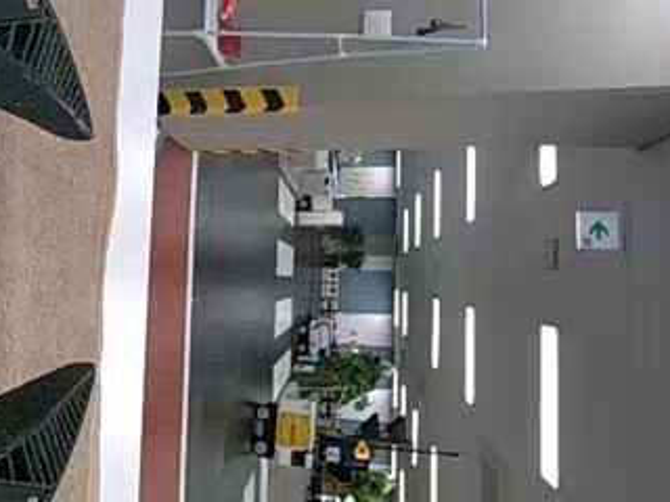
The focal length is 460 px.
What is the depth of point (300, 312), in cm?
966.0
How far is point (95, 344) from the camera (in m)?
0.45
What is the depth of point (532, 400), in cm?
398.9
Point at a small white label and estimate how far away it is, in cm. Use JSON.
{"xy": [597, 222], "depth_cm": 267.6}
